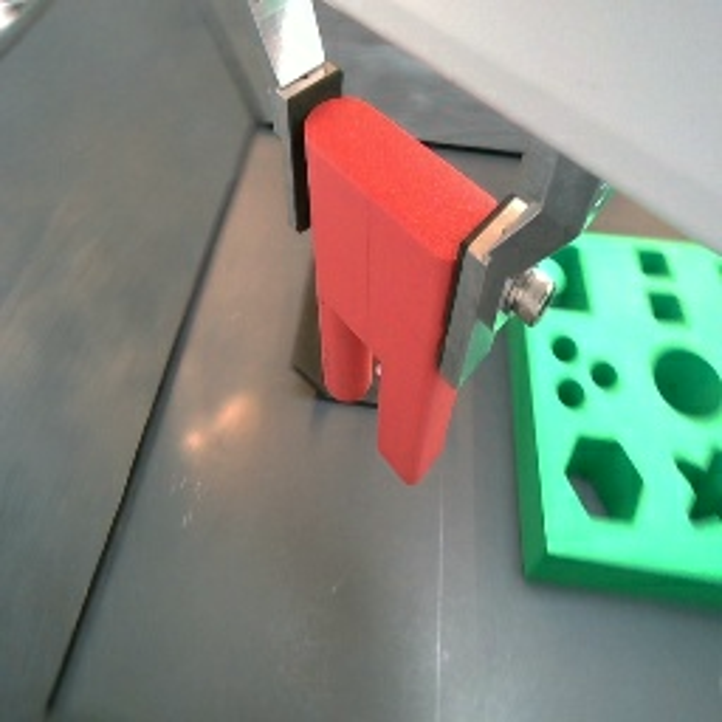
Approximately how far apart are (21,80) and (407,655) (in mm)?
453

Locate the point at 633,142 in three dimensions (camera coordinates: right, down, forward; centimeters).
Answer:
(3.9, -2.3, 6.1)

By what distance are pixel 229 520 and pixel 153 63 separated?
0.37 metres

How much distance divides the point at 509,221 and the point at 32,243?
0.38 metres

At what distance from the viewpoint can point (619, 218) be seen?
19.14 inches

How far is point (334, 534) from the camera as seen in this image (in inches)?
13.32

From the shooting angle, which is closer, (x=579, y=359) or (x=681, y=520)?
(x=681, y=520)

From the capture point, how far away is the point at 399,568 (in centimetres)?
32.7

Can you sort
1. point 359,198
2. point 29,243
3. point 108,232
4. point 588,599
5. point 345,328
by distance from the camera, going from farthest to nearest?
point 108,232, point 29,243, point 588,599, point 345,328, point 359,198

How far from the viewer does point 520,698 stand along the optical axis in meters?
0.29

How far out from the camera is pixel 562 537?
0.28m

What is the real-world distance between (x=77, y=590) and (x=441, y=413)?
0.947 ft

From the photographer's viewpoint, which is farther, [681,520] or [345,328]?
[681,520]

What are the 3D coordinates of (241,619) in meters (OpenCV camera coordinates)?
(-0.079, 0.136, 0.312)

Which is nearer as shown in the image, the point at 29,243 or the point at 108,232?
the point at 29,243

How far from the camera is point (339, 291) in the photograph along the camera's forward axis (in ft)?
0.53

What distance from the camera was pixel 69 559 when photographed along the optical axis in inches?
12.18

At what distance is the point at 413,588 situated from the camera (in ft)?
1.05

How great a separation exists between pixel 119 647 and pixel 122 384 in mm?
150

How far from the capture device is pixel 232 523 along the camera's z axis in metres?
0.34

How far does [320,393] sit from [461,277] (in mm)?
284

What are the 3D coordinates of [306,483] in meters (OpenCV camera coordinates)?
(-0.038, 0.073, 0.357)

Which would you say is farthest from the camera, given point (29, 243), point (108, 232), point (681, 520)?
point (108, 232)
